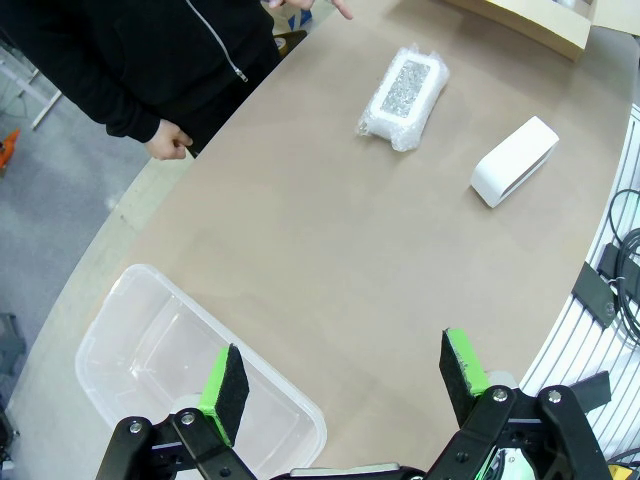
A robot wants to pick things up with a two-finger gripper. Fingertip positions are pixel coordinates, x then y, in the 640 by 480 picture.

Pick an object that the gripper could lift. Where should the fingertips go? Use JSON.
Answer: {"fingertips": [[498, 139], [534, 182]]}

